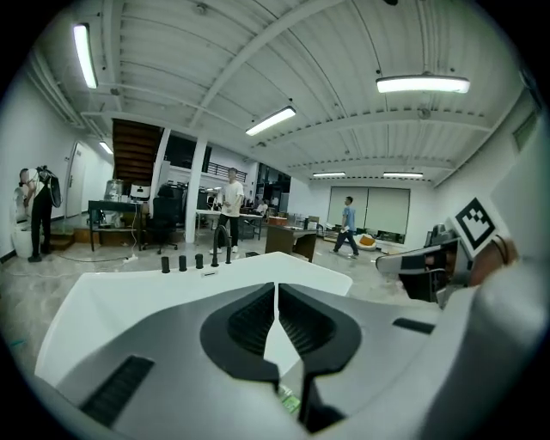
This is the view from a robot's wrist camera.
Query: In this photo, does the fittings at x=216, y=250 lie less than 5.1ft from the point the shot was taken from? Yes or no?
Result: Yes
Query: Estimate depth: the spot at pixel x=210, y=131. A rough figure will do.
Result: In this image, the depth of the spot at pixel x=210, y=131 is roughly 9ft.
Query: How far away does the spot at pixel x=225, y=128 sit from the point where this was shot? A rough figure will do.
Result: In camera coordinates, the spot at pixel x=225, y=128 has a depth of 9ft.
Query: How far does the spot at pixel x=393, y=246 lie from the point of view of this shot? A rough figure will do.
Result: The spot at pixel x=393, y=246 sits 14ft from the camera.
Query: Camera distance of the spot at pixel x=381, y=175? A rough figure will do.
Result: Measured from the camera, the spot at pixel x=381, y=175 is 13ft away.
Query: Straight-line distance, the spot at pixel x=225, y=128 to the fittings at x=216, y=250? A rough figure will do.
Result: The distance from the spot at pixel x=225, y=128 to the fittings at x=216, y=250 is 11ft.
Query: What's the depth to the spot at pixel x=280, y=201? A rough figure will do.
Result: In camera coordinates, the spot at pixel x=280, y=201 has a depth of 19ft.
